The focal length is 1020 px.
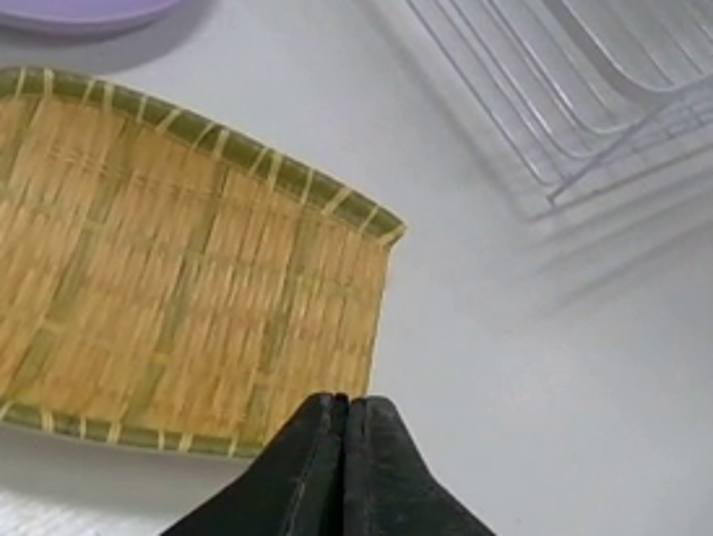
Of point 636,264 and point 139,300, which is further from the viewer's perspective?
point 636,264

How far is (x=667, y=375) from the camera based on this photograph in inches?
20.15

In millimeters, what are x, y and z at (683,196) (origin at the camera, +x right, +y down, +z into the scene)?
(190, -41, 588)

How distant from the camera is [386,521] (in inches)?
3.68

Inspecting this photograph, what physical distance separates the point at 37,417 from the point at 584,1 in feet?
1.488

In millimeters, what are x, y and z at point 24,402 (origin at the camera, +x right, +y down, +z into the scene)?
(-120, 49, 371)

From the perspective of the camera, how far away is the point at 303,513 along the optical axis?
0.096 m

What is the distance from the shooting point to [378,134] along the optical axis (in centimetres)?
53.6

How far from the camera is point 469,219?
525 millimetres

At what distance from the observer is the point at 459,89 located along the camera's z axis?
57.5 cm

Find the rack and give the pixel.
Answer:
(586, 1)

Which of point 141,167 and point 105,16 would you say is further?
point 105,16

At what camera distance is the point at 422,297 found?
0.488 meters

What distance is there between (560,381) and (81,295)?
0.226m

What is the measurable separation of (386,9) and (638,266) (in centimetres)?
20.6

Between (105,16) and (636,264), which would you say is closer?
(105,16)

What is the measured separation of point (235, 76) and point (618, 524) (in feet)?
0.947

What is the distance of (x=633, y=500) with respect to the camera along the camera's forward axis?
0.464m
